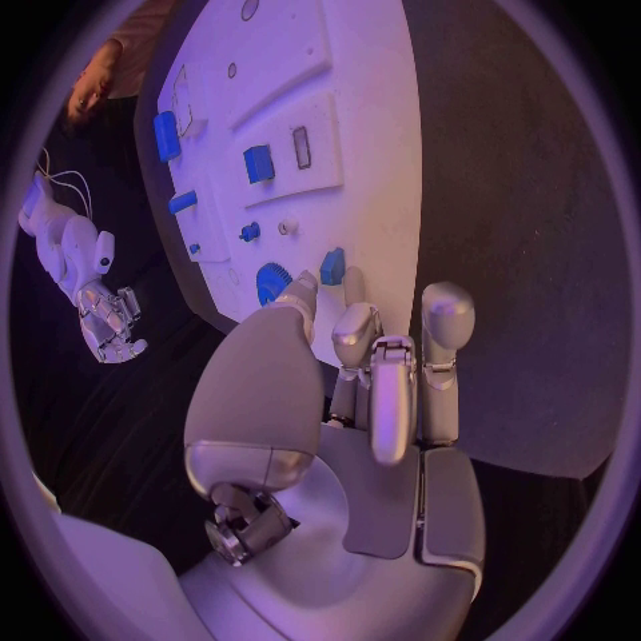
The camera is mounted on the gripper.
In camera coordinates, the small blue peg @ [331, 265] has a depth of 13.1 cm.
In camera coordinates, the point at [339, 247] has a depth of 14.1 cm.
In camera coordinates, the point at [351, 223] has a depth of 12.5 cm.
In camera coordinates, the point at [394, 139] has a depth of 8.1 cm.
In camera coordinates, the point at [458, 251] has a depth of 9.6 cm.
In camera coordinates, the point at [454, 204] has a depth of 8.4 cm.
